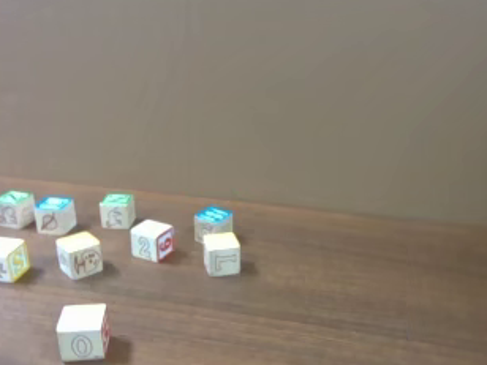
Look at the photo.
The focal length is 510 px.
Query: What does the pale cube at pixel x=81, y=327 measure across?
a: 1.4 in
b: 2.0 in
Result: a: 1.4 in
Query: Which of the oval-marked cube at pixel x=0, y=259 or the pale cube at pixel x=81, y=327 is the shorter distance from the camera?
a: the pale cube
b: the oval-marked cube
Result: a: the pale cube
Query: how far between the oval-marked cube at pixel x=0, y=259 and the pale cube at pixel x=81, y=327
a: 5.7 in
b: 9.4 in
Result: a: 5.7 in
